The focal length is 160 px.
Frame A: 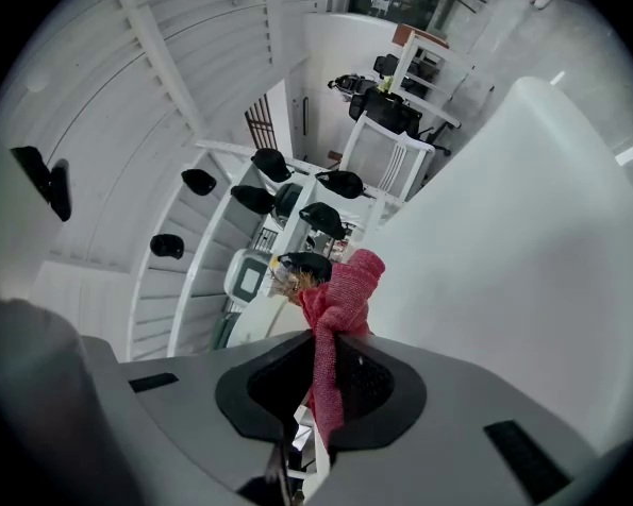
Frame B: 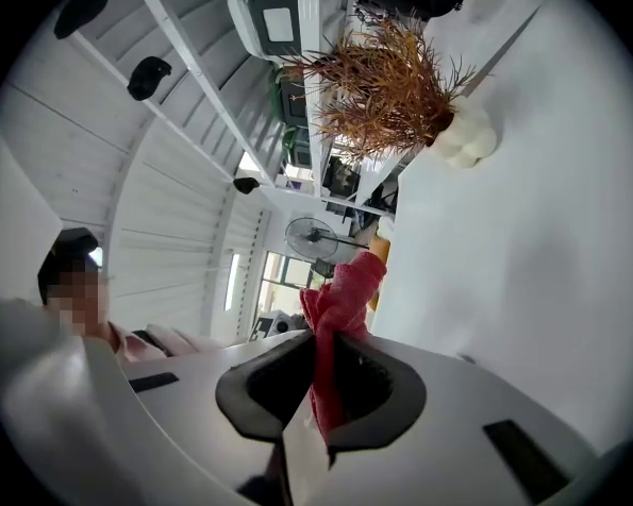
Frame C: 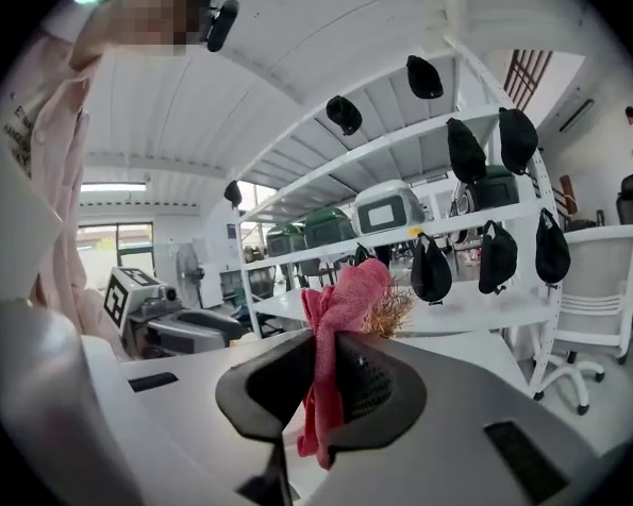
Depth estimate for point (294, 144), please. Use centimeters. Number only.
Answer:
108.9
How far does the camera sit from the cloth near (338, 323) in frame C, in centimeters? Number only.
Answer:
9.9
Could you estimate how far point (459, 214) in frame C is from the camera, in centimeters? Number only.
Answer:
66.9
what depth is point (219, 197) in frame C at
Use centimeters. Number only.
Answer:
317.9
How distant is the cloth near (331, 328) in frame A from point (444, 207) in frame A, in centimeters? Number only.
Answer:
25.4
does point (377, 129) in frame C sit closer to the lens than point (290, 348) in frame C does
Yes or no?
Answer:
No.
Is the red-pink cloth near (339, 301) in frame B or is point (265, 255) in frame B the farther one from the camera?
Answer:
point (265, 255) in frame B
